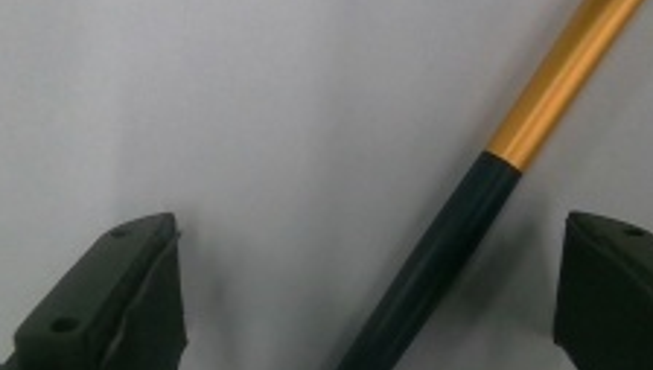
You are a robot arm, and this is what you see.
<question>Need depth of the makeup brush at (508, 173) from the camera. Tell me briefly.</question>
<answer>The depth is 10.3 cm.</answer>
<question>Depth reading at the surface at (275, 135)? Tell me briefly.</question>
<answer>About 10.7 cm from the camera.</answer>
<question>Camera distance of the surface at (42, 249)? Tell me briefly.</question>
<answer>Depth: 10.6 cm.</answer>
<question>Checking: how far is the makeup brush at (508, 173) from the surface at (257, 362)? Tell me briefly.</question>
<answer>Straight line: 5.2 cm.</answer>
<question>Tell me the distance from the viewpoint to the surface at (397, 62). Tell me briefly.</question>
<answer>It's 10.7 cm away.</answer>
